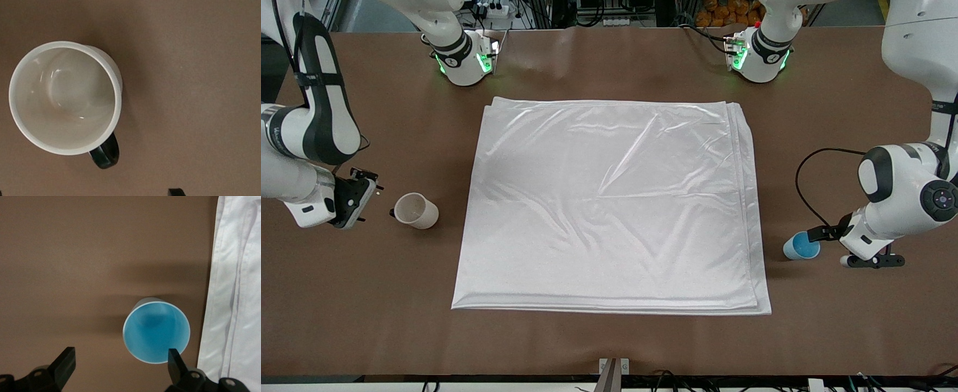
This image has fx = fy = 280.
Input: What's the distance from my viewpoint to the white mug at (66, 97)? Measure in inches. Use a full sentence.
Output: The camera sees the white mug at (66, 97) at a depth of 12.4 inches.
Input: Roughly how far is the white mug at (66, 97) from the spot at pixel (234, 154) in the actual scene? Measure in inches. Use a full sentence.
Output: A straight line from the white mug at (66, 97) to the spot at pixel (234, 154) would be 7.8 inches long.
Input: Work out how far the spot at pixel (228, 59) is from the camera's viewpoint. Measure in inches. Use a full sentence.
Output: Judging by eye, the spot at pixel (228, 59) is 12.1 inches from the camera.
